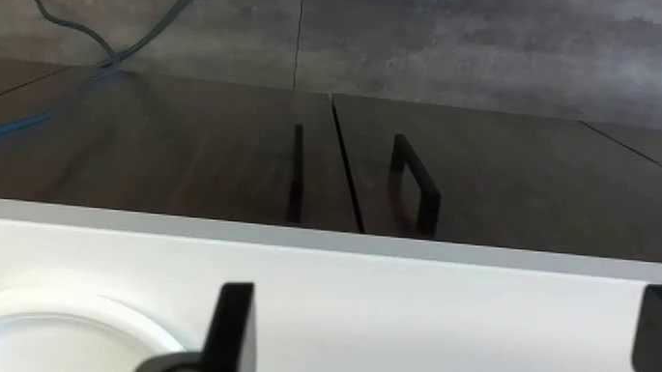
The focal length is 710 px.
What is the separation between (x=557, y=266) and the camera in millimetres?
476

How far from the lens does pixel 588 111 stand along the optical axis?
1286 mm

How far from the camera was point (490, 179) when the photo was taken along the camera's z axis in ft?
2.31

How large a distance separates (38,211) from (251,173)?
0.683 feet

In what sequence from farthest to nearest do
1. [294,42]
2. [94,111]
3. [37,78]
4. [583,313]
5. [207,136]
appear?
[294,42]
[37,78]
[94,111]
[207,136]
[583,313]

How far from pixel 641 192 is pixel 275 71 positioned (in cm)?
66.9

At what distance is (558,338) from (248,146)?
14.59 inches

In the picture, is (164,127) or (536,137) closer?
(164,127)

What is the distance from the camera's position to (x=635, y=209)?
2.171 ft

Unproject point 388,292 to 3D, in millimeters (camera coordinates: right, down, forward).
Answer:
(38, 71, 466)

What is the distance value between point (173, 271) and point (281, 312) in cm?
7.6

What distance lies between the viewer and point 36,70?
3.516ft

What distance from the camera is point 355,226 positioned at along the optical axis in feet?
1.65

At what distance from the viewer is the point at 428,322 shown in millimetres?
473

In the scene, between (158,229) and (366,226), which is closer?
(158,229)

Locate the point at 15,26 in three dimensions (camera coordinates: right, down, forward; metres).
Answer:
(-0.504, -0.254, 1.139)

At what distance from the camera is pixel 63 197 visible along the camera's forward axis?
0.49 m

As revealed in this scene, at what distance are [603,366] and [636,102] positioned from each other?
91.6 centimetres

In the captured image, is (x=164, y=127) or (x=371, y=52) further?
(x=371, y=52)

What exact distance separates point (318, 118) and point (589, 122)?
561 mm

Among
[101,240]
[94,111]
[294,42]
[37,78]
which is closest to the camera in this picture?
[101,240]

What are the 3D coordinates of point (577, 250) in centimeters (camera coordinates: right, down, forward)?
(17.8, 4.7, 51.7)

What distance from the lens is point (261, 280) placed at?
1.507 ft
